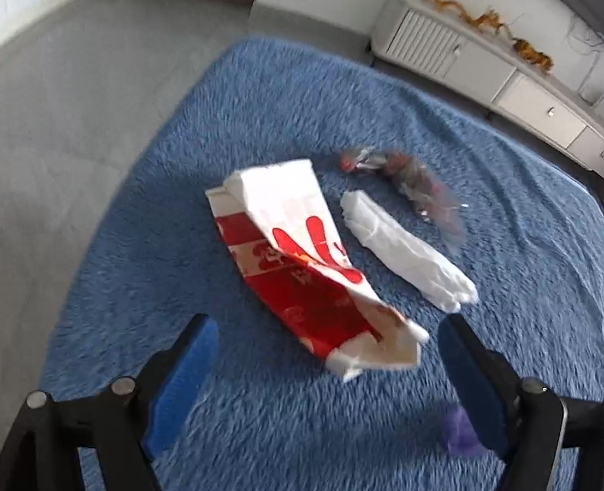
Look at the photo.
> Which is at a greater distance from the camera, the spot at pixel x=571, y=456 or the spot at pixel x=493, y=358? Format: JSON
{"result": "spot at pixel x=571, y=456"}
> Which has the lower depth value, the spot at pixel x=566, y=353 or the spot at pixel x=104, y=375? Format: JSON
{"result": "spot at pixel x=104, y=375"}
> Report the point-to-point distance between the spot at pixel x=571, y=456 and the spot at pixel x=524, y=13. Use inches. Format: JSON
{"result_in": 71.3}
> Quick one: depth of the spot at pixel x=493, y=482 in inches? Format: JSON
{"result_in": 5.8}
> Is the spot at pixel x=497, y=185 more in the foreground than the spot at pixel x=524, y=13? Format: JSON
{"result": true}
